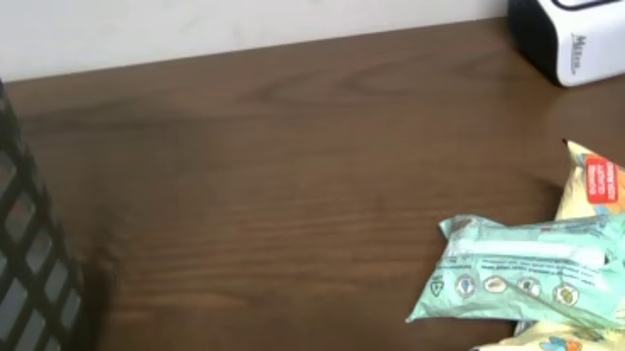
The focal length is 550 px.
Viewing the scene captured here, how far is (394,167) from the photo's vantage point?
0.431 m

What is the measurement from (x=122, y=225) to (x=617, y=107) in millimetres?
413

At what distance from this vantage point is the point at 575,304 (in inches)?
10.24

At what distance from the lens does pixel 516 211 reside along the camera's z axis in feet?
1.234

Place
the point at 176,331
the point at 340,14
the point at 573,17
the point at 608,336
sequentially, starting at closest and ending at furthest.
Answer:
1. the point at 608,336
2. the point at 176,331
3. the point at 573,17
4. the point at 340,14

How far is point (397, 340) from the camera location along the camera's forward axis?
311 millimetres

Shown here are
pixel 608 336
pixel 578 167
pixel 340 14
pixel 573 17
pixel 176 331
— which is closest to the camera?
pixel 608 336

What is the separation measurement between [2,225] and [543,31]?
1.428 ft

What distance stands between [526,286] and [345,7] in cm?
40.3

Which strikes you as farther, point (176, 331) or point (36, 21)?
point (36, 21)

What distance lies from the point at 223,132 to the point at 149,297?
0.183 m

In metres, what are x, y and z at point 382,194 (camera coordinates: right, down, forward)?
(0.053, 0.015, 0.408)

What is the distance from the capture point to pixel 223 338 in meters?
0.329

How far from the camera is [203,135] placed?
49.7 cm

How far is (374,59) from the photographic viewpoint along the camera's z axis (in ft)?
1.850

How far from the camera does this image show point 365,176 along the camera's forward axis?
426mm

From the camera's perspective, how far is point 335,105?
510 mm

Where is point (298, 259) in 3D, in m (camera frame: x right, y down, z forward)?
(-0.009, 0.057, 0.370)

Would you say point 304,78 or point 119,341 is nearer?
point 119,341

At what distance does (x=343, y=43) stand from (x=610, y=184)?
365 mm

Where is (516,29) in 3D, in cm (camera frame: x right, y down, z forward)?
(19.9, -14.2, 53.4)

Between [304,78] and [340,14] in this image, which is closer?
[304,78]

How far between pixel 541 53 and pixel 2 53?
550 mm
